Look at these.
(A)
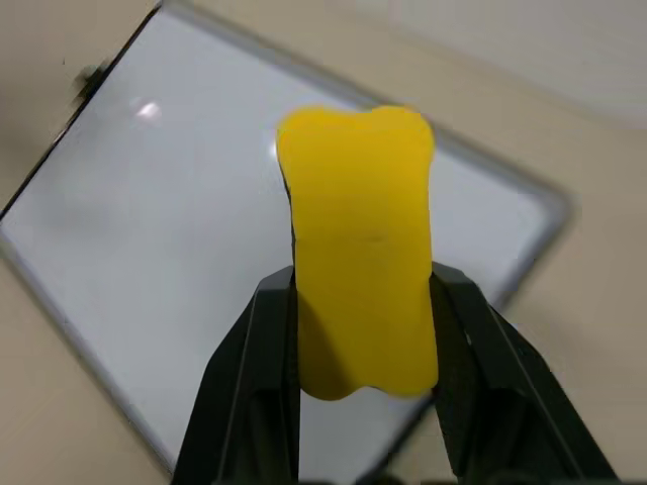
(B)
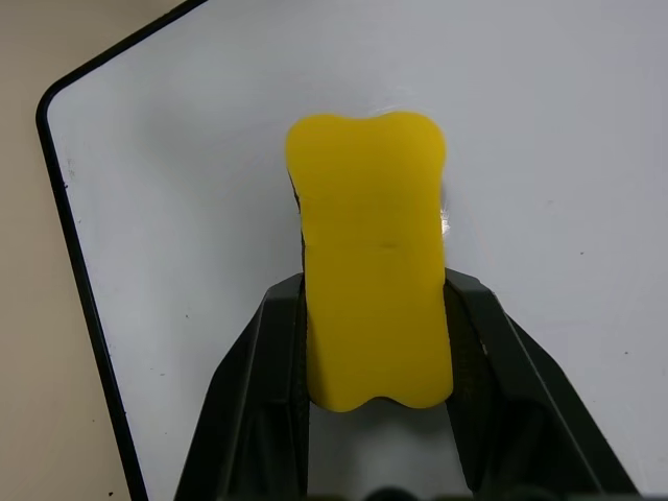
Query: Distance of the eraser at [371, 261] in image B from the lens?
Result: Estimated at 85 millimeters.
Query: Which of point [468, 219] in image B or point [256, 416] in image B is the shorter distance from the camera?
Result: Point [256, 416] in image B, by the look of it.
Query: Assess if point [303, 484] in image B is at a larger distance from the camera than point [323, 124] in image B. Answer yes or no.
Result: no
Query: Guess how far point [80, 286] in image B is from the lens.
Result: 121 millimeters from the camera.
